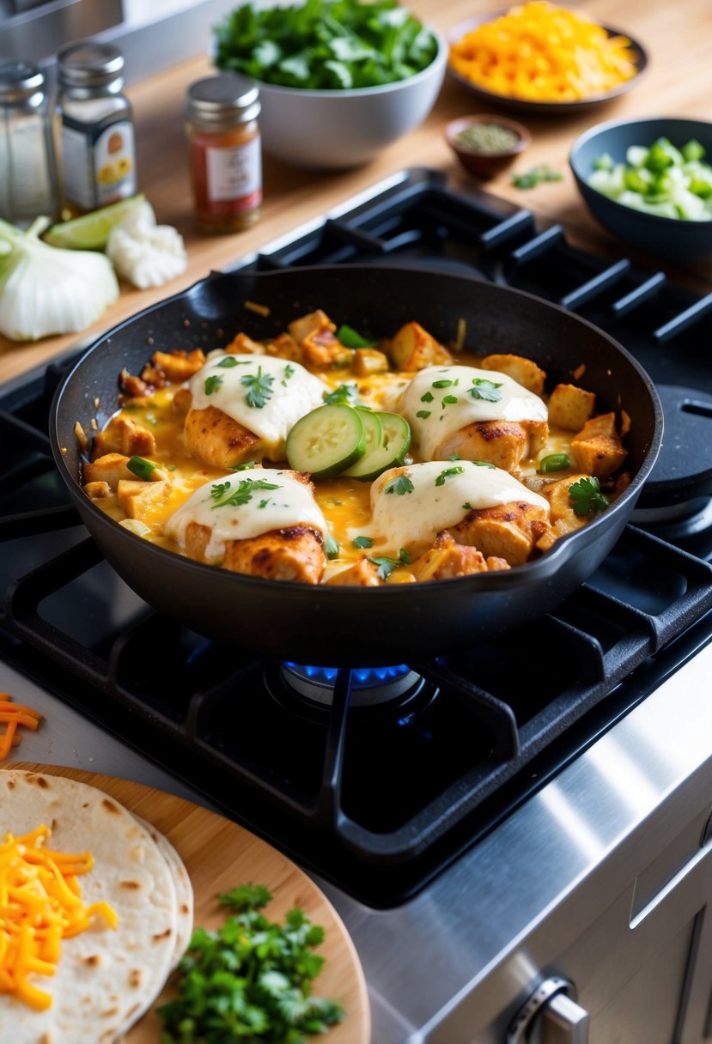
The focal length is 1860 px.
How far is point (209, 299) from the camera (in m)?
1.081
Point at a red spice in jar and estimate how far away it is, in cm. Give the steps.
Position in the image: (226, 150)
Opposite edges: (222, 75), (230, 230)
Apparent span = √((230 − 222)² + (230 − 75)²) = 155 px
True span ≈ 10.1 cm
Depth = focal length × true span ÷ apparent span = 1860 × 10.1 ÷ 155 = 121.2 cm
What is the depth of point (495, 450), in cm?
97.0
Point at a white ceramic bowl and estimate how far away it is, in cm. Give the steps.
Position in the image: (347, 118)
Opposite edges: (263, 143), (441, 87)
Apparent span = √((441 − 263)² + (143 − 87)²) = 187 px
True span ≈ 12.8 cm
Depth = focal length × true span ÷ apparent span = 1860 × 12.8 ÷ 187 = 127.3 cm
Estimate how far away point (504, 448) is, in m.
0.971
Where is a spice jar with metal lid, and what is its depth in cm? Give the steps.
Position in the image: (94, 127)
Opposite edges: (90, 39), (96, 207)
Apparent span = √((96 − 90)² + (207 − 39)²) = 168 px
True span ≈ 10.9 cm
Depth = focal length × true span ÷ apparent span = 1860 × 10.9 ÷ 168 = 120.7 cm
